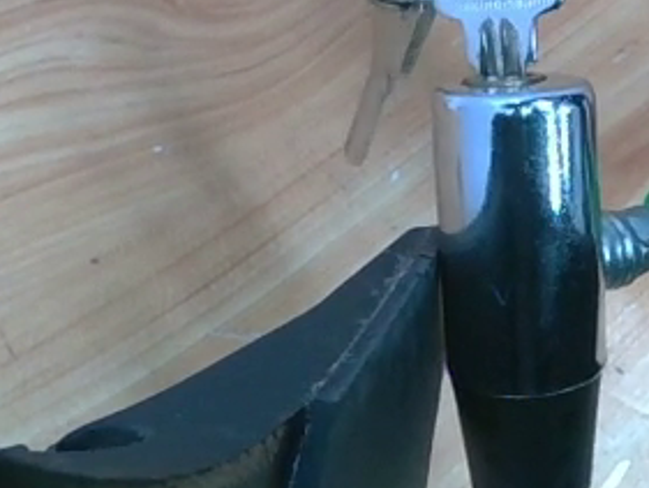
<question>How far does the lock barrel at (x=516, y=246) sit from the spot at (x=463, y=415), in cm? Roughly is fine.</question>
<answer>Straight line: 3 cm.</answer>
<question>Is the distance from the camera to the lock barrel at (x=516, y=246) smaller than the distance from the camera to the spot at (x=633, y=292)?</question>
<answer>yes</answer>
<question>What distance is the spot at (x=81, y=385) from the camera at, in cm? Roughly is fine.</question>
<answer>I'd estimate 21 cm.</answer>
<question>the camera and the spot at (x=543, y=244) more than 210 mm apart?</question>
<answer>no</answer>
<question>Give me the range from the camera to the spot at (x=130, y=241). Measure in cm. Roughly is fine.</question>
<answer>That's 22 cm.</answer>
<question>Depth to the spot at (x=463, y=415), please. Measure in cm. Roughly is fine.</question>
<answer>The camera is 14 cm from the spot at (x=463, y=415).</answer>
